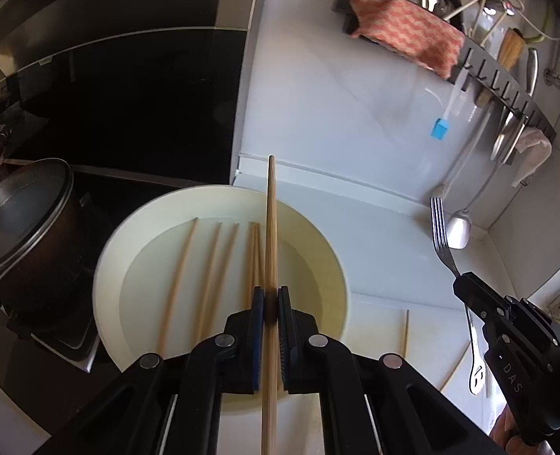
Please verify whether the lens is less than 24 inches from the surface at [120, 190]. Write 1 for yes and 0 for no. 1
So how far away from us is the surface at [466, 278] in this picture, in inches? Just the number. 5.6
Would the surface at [476, 271] be farther from the viewpoint than the surface at [409, 360]? Write 1 for yes and 0 for no. 1
At what distance from the camera does the surface at [104, 344] appear, in inches? Just the number. 6.1
Need the closer of the surface at [412, 265] and the surface at [255, 234] to the camera. surface at [255, 234]
Please estimate how far the surface at [409, 360] lies from the surface at [466, 278]. Use inches. Just the number. 8.1
